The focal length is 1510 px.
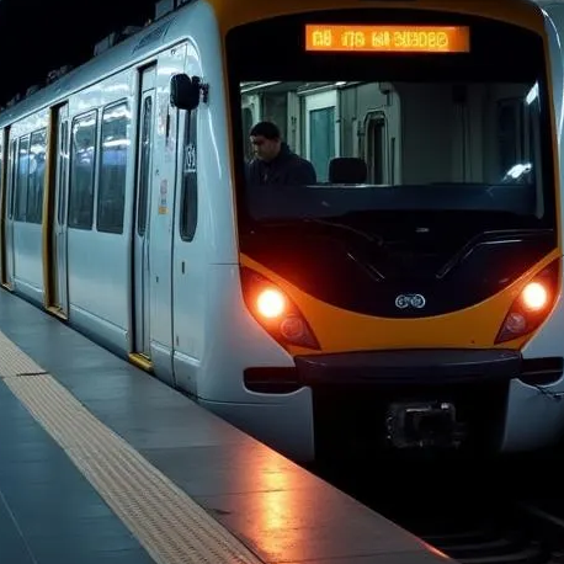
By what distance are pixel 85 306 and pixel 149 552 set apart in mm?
7753

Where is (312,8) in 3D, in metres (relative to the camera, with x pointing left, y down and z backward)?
(-0.17, -1.54, -8.40)

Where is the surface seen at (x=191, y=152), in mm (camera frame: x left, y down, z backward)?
(525, -752, -8762)

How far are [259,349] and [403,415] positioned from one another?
0.84 metres

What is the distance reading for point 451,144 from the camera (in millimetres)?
8227

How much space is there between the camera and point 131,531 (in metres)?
5.72

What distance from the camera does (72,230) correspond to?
43.9ft

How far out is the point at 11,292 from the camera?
64.2 feet

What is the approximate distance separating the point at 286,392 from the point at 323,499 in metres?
1.81

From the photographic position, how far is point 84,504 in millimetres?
6239

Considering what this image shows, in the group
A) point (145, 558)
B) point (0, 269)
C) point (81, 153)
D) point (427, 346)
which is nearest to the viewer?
point (145, 558)

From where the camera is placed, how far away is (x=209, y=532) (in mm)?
5657

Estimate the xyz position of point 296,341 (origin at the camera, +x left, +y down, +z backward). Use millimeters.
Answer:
(-76, 313, -8044)

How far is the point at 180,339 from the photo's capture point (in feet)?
29.8

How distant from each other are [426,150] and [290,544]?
10.6 feet

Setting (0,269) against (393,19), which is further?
(0,269)

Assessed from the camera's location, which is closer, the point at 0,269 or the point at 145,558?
the point at 145,558

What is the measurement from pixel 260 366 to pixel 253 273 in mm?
489

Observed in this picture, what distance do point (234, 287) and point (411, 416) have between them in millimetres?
1159

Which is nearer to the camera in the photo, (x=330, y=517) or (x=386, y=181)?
(x=330, y=517)

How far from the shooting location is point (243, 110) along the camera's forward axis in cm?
829

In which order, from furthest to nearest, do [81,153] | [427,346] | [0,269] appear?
1. [0,269]
2. [81,153]
3. [427,346]

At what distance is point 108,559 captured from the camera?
5291 mm
